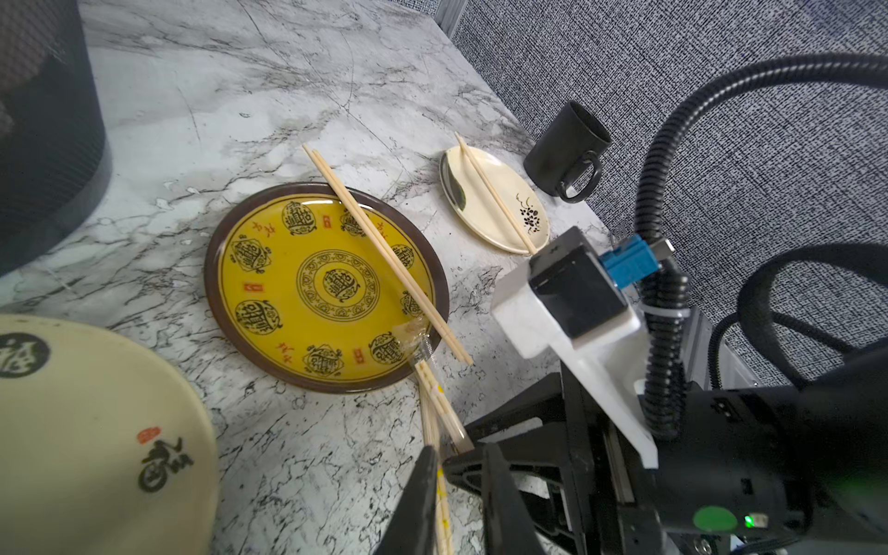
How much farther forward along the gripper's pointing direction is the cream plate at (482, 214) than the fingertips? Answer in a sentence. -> The forward distance from the fingertips along the tool axis to the cream plate at (482, 214) is 26.9 cm.
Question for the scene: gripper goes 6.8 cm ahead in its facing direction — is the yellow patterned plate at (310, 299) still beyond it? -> yes
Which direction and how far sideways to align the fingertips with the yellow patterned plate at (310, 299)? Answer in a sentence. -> Laterally, the yellow patterned plate at (310, 299) lies away from the gripper tips by 9.0 cm to the left.
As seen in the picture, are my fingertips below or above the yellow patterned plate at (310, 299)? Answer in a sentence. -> In the picture, the fingertips are below the yellow patterned plate at (310, 299).
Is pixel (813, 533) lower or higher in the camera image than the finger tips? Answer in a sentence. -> In the camera image, pixel (813, 533) appears lower than the finger tips.
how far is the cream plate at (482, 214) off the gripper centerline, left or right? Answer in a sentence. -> Laterally, the cream plate at (482, 214) lies away from the gripper tips by 3.1 cm to the right.
